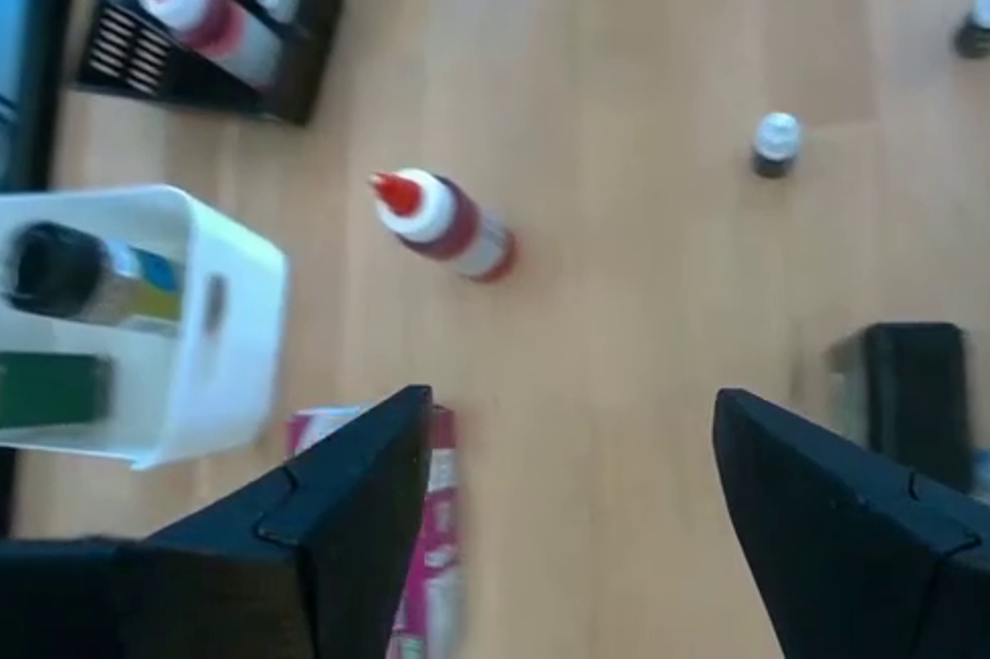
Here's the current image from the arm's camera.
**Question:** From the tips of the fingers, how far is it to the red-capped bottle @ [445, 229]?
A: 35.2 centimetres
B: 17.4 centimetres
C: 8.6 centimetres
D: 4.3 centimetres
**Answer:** B

